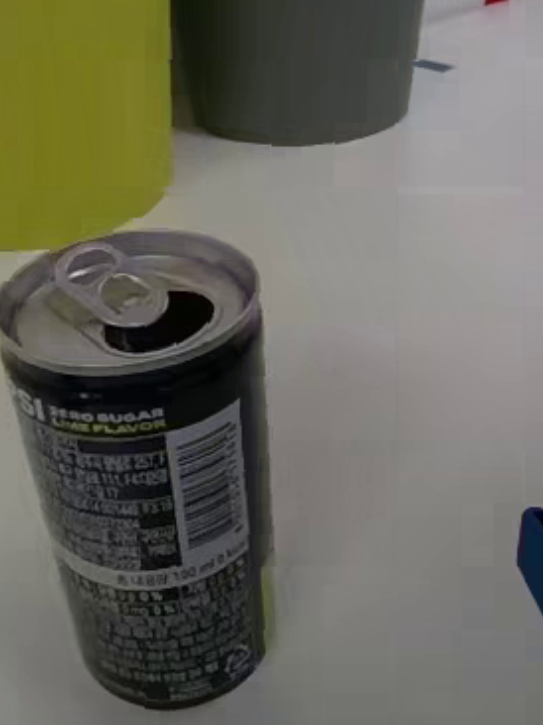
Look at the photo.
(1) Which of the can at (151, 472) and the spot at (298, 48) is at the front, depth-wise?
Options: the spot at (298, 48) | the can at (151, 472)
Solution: the can at (151, 472)
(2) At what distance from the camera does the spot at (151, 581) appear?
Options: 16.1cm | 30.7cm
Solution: 16.1cm
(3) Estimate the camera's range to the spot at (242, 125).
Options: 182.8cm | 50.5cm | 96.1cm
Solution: 50.5cm
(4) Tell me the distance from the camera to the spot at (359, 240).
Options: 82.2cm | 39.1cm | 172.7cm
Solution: 39.1cm
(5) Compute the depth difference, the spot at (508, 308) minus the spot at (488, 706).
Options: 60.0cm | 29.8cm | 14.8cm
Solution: 14.8cm
